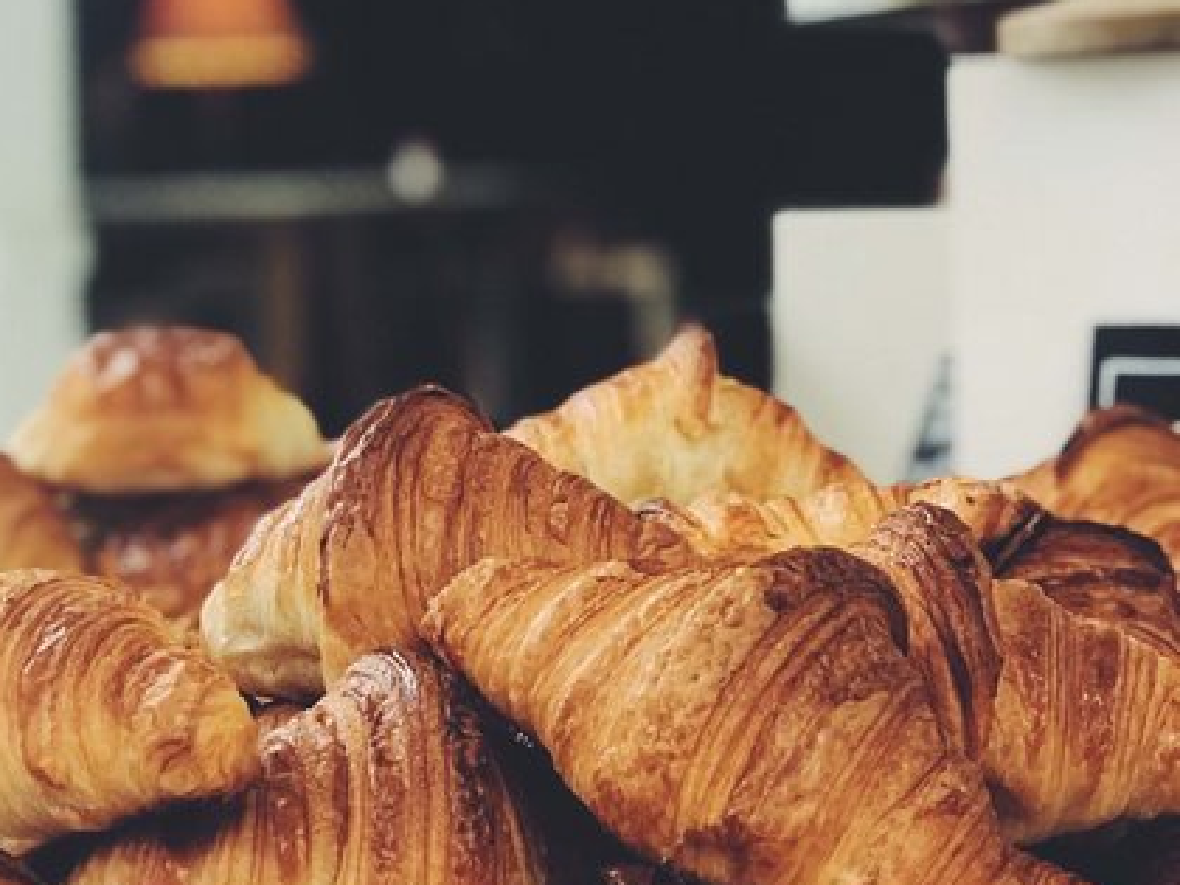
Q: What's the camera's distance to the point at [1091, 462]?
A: That's 102.5 centimetres.
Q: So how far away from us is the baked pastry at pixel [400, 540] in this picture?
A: Close to 86.9 centimetres.
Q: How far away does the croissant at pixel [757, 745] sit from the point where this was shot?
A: Approximately 79.5 centimetres.
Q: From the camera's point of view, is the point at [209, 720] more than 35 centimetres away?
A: yes
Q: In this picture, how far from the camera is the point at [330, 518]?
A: 87.3 centimetres or so.
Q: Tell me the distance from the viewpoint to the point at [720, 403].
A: 102.4 centimetres, roughly.
